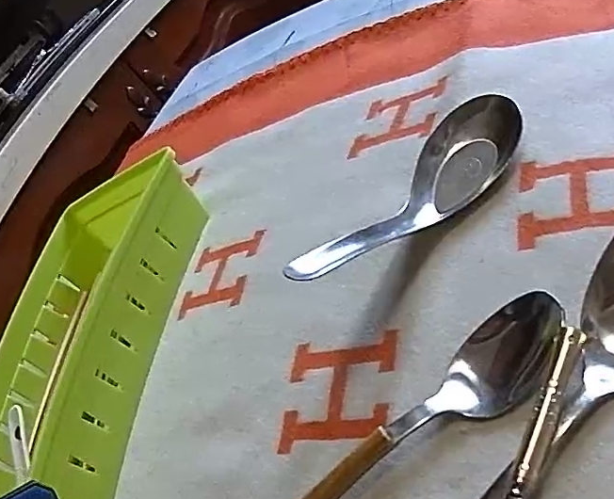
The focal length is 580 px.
From the camera's viewpoint, is the spot at x=200, y=310 closer in than the spot at x=553, y=118? no
Checking: how far is the green tray at x=95, y=390 from my camera right now? 24.9 cm from the camera.
How far is the short spoon at x=444, y=178 from where the picture was taken? Roughly 22.8 cm from the viewpoint.
What's the extra depth of the spot at x=30, y=197 beyond the spot at x=280, y=88? The spot at x=30, y=197 sits 11.6 cm further back.
Camera distance of the wood-handled spoon at x=434, y=409? 16.4 cm, roughly.
Range to the spot at x=402, y=169? 25.7 cm from the camera.
What is the distance between the short spoon at x=444, y=178 and the wood-handled spoon at x=434, y=409, measured point to point? roughly 10.1 cm
Depth reading at the spot at x=314, y=193? The camera is 28.6 cm from the spot at x=314, y=193.
